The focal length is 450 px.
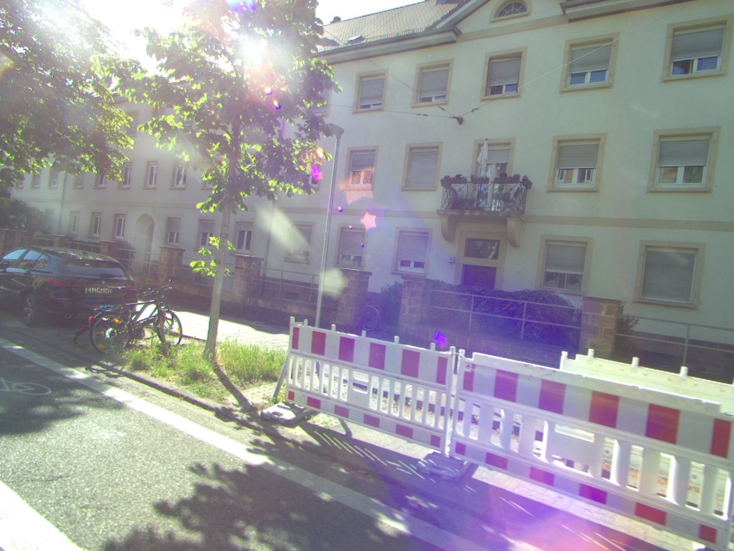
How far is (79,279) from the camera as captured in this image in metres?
8.63

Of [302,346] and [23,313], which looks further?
[23,313]

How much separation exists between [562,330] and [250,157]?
6956mm

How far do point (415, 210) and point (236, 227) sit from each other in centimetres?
965

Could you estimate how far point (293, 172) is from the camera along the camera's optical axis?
685cm

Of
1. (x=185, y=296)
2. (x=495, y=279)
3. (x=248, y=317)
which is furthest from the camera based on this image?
(x=495, y=279)

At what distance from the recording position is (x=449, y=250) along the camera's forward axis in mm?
15713

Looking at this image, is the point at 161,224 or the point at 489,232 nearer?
the point at 489,232

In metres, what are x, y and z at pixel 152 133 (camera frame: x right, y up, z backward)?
(-3.32, 2.12, -7.24)

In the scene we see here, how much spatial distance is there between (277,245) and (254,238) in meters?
1.50

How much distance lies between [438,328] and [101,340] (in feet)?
19.3

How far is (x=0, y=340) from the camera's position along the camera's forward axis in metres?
7.19

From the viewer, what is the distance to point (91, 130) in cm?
1291

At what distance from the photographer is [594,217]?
13210mm

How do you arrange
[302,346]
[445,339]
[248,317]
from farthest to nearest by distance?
[248,317] → [445,339] → [302,346]

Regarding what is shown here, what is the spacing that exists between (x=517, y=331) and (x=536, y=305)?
0.66 meters

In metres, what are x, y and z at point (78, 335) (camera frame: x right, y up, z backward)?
(-4.47, -0.91, -7.19)

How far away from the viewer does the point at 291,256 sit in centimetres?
1975

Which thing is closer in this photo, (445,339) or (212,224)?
(445,339)

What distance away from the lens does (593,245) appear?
1312 centimetres

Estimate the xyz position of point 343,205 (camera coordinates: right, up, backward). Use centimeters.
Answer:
(-94, 274, -1840)

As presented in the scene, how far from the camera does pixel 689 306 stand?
11703 millimetres

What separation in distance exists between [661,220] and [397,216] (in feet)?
27.7
